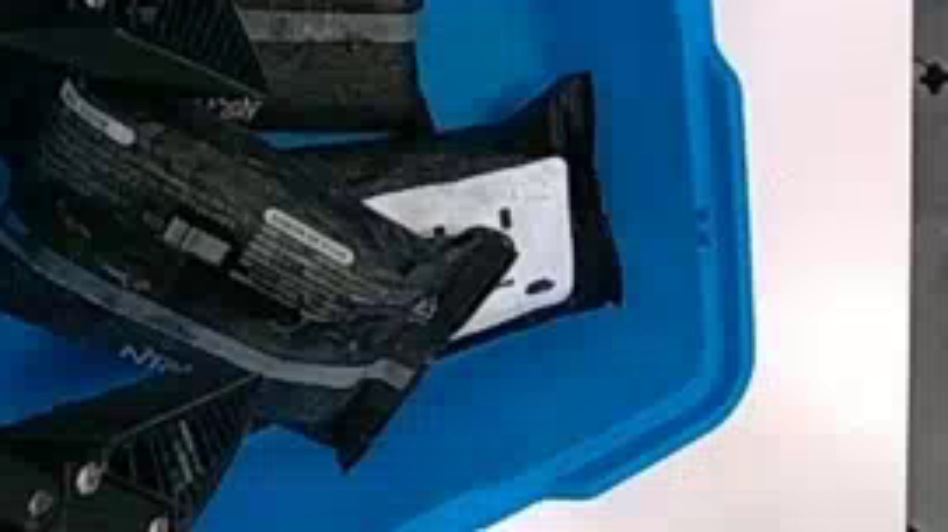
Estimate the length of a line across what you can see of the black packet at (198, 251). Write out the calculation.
Real size ≈ 12.2 cm
Opposite edges: (9, 169), (436, 355)
Apparent size = √((436 - 9)² + (355 - 169)²) = 466 px
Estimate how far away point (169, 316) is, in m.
0.188
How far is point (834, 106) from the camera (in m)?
0.357
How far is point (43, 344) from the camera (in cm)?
21.0
